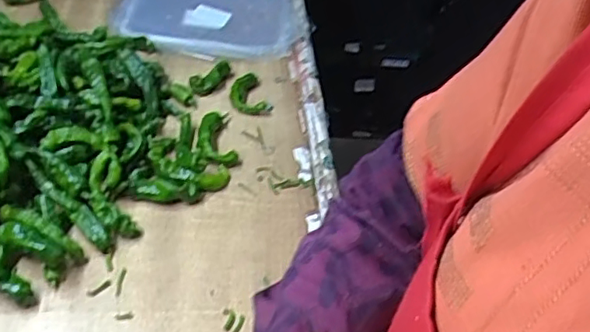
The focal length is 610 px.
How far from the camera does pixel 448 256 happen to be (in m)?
0.289

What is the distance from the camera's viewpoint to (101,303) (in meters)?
0.619

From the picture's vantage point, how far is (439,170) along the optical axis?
34.0cm

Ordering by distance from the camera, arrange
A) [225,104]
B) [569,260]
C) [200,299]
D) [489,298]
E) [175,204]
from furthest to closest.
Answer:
[225,104], [175,204], [200,299], [489,298], [569,260]

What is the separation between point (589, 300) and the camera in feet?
0.714

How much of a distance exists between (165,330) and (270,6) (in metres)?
0.702

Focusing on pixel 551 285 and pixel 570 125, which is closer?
pixel 551 285

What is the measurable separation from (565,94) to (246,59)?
754 millimetres

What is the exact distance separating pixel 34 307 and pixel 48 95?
27.1 cm

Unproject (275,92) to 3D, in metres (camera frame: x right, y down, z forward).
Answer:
(-0.030, -0.109, 0.910)

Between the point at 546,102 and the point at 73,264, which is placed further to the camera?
the point at 73,264

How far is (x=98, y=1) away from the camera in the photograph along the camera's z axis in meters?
1.217

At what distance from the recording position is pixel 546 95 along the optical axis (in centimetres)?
26.8

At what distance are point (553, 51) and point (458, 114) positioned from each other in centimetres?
8.2

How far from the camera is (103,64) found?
84.7 centimetres

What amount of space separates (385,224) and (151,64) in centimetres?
61.3

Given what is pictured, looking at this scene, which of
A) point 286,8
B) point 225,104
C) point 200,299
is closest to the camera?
point 200,299

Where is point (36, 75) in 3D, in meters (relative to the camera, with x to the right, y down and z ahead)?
(-0.337, -0.117, 0.776)

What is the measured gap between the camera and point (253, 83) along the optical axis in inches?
35.96

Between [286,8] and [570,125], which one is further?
[286,8]

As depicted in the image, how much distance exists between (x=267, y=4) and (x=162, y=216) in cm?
56.3

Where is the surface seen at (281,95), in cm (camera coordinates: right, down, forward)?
(-2.0, -10.5, 90.8)

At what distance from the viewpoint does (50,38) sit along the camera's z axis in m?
0.951
